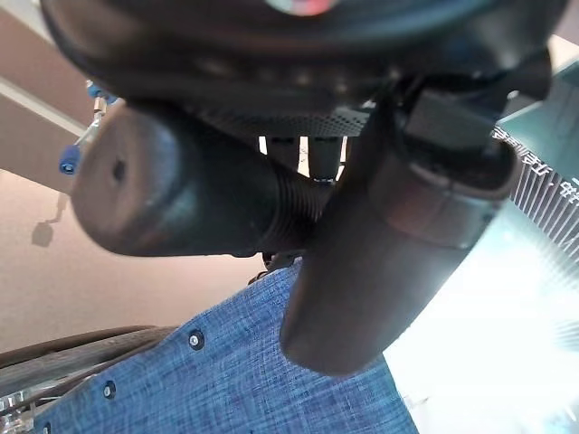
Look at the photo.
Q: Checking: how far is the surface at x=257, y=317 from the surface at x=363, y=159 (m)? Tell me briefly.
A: approx 0.156 m
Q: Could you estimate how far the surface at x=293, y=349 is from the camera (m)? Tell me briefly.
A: Around 0.070 m.
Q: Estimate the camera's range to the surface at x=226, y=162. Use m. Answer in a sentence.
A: I'd estimate 0.053 m.
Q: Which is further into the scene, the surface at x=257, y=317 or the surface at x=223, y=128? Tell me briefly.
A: the surface at x=257, y=317
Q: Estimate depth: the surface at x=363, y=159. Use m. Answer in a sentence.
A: I'd say 0.051 m.
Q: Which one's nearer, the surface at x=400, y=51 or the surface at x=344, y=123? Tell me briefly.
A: Should be the surface at x=400, y=51.
